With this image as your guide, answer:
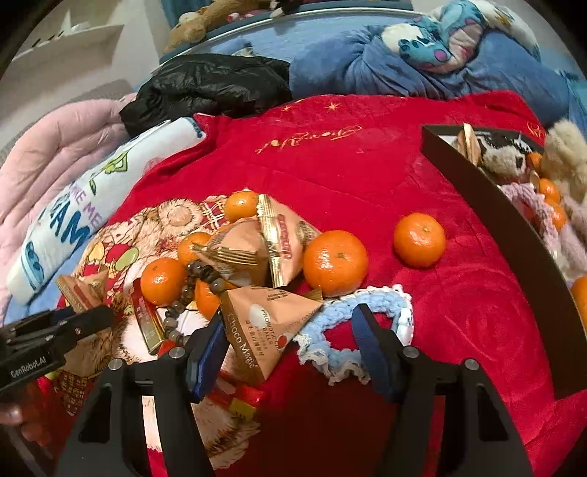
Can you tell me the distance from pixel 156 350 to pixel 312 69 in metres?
0.725

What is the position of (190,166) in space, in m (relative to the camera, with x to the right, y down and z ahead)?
(-0.188, -0.153, 0.368)

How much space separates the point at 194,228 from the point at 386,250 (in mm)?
194

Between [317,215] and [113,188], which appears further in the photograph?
[113,188]

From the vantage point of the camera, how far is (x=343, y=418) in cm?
8.7

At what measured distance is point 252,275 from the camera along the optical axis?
12.8 centimetres

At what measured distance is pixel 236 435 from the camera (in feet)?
0.286

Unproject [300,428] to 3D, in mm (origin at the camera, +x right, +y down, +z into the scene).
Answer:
(4, 92, 88)

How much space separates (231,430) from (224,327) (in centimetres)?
6.2

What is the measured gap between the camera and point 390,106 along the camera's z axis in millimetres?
377

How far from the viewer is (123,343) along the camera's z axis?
138 mm

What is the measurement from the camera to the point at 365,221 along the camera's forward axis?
0.183 metres

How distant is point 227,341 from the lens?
0.322 feet

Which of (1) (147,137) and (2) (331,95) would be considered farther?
(2) (331,95)

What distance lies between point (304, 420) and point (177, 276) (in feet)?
0.440

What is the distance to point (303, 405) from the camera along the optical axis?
0.098m

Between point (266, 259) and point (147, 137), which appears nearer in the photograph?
point (266, 259)

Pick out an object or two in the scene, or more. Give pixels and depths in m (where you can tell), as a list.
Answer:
- gold-wrapped bar (147, 319): 0.147 m
- black shallow rectangular box (514, 219)
- dark wooden bead bracelet (200, 281)
